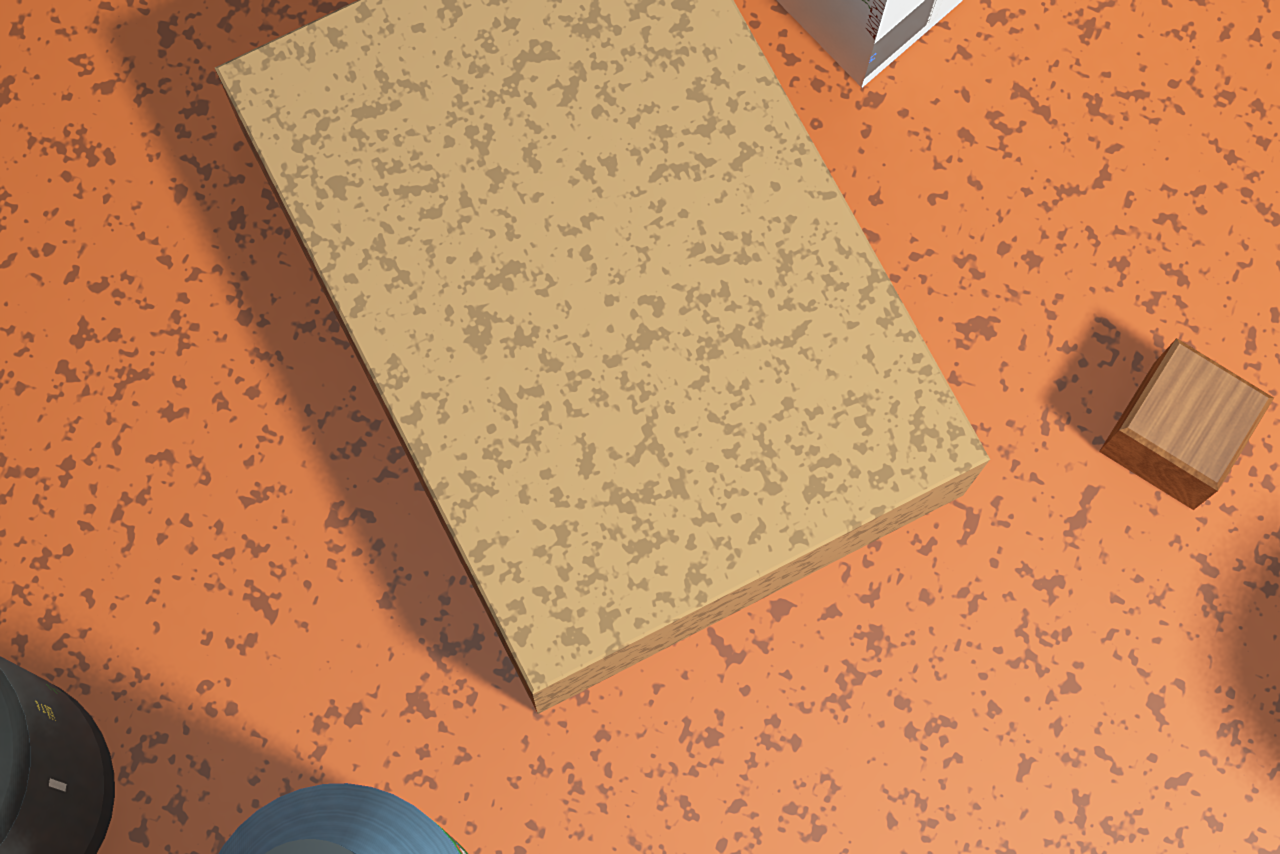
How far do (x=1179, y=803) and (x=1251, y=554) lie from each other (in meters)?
0.07

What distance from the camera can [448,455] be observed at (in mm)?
616

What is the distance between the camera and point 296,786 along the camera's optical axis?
0.65 meters

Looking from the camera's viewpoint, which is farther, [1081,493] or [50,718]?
[1081,493]

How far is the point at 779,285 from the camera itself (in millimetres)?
627

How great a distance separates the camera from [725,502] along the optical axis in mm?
614

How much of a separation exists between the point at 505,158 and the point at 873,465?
0.410 feet

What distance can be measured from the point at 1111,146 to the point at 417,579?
231 millimetres

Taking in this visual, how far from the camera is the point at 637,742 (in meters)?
0.65

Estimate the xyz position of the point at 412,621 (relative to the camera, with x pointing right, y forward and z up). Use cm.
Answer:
(-6.2, 65.7, -5.3)

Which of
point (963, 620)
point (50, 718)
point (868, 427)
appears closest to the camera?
point (50, 718)

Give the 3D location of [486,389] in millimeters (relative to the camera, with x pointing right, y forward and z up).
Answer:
(-39, 620, 10)

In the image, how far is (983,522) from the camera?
0.67 m

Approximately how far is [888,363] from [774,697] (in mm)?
98

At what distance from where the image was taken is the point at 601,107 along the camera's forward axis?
0.64m

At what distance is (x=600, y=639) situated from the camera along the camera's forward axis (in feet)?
1.99

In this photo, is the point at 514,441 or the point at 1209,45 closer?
the point at 514,441

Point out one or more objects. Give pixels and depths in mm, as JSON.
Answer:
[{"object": "box", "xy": [602, 309], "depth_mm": 625}]
